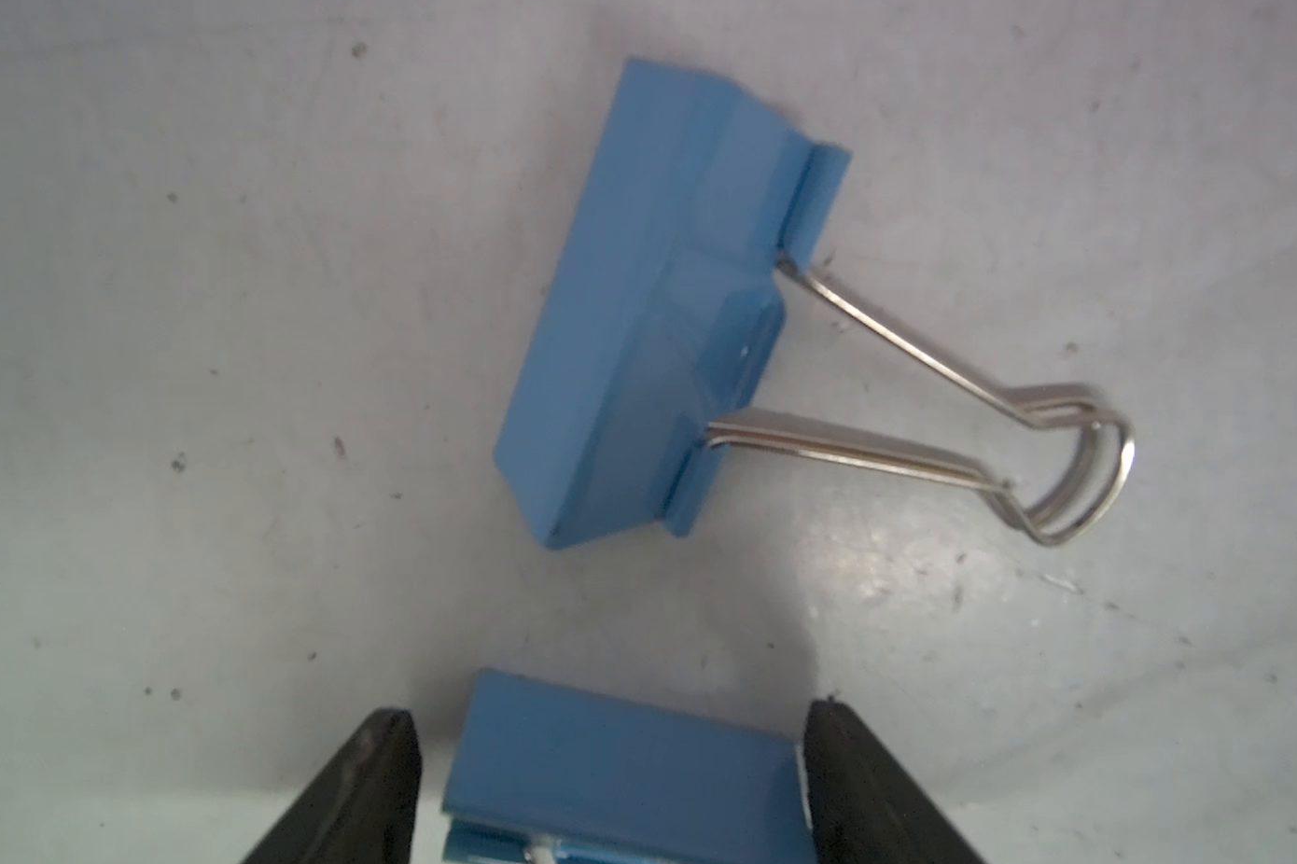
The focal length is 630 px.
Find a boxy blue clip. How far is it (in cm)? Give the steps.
Pixel: (624, 772)
Edge pixels: (448, 776), (815, 858)
Span in the image = √((815 - 448)² + (858 - 776)²) = 376 px
Physical span ≈ 5.2 cm
Depth = focal length × physical span / span in the image = 630 × 5.2 / 376 = 8.7 cm
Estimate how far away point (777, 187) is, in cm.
6.8
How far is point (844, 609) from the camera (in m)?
0.09
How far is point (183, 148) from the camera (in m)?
0.08
